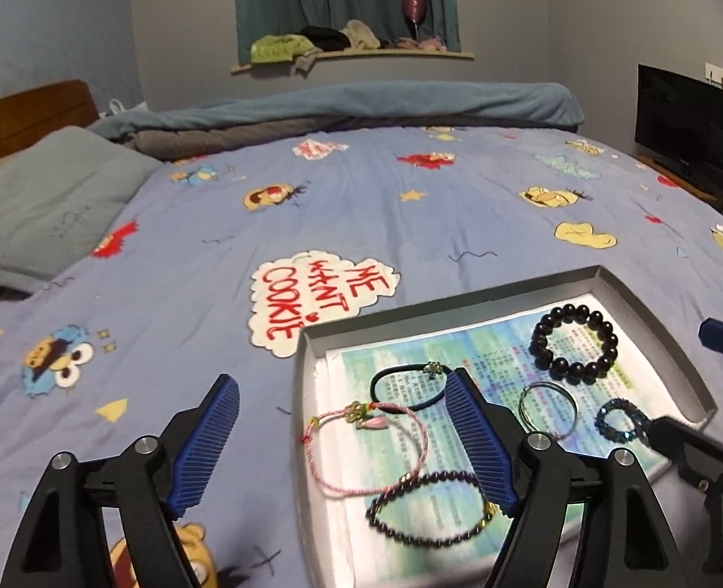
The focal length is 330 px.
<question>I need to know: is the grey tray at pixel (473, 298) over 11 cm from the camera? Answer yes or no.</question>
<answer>Yes.</answer>
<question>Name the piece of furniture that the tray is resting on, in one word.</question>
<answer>Bed</answer>
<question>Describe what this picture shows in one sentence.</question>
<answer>A gripper is positioned near a shallow grey tray holding several bracelets, set on a bed with a blue cartoon-print cover.</answer>
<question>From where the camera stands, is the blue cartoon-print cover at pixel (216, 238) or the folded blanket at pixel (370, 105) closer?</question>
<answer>The blue cartoon-print cover.</answer>
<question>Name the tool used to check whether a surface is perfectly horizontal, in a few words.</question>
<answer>A spirit level</answer>
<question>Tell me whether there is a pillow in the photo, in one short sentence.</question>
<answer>Yes, there is a pillow on the left.</answer>
